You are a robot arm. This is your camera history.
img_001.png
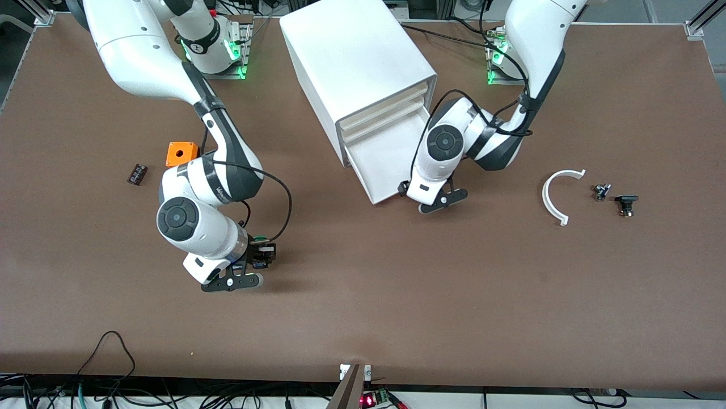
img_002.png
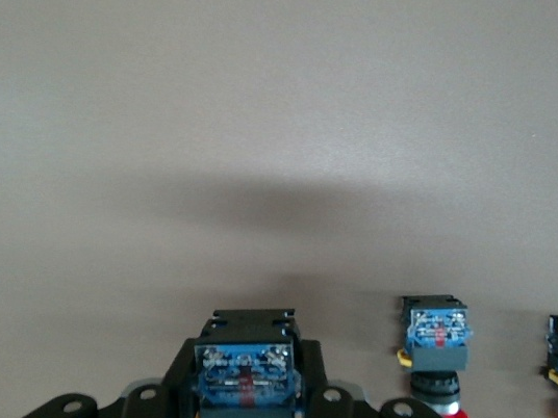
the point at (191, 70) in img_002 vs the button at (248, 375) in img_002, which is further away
point at (191, 70) in img_002
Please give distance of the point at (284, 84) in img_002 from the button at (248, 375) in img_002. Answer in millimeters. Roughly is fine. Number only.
185
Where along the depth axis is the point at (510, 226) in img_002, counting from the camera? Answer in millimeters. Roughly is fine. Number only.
251
